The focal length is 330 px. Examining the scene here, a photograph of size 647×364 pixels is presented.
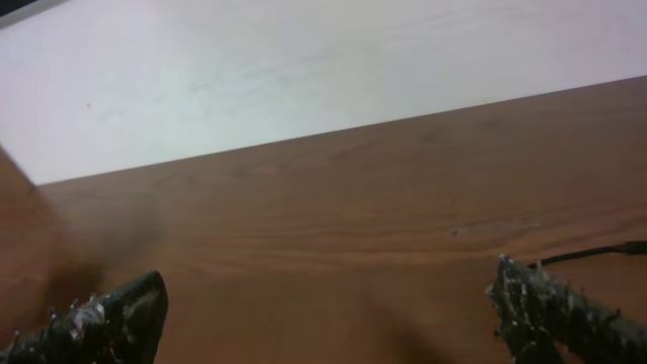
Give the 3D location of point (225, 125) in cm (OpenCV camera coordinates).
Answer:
(-19.2, -11.1, 66.8)

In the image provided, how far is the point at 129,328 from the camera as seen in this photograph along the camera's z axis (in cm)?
8.0

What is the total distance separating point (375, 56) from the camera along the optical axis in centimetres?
54.1

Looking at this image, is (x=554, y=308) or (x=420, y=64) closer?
(x=554, y=308)

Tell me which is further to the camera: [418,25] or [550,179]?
[418,25]

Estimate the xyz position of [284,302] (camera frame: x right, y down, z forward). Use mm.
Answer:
(-35, 118, 316)

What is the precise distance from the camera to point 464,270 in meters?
0.293

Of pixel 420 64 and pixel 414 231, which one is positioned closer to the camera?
pixel 414 231

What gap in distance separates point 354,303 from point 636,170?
32.7 cm

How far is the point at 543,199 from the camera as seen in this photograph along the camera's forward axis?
34.0 cm

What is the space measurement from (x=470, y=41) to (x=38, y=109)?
92.1cm

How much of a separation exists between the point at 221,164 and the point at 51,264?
306 millimetres

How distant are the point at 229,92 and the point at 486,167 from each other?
46.3 cm

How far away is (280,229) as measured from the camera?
1.364 ft

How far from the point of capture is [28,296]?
0.435m

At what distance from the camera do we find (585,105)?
47.5 cm

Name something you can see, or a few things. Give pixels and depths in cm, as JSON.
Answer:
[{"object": "pale wall", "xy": [302, 70], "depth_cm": 57.6}]

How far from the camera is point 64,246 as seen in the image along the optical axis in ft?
1.732
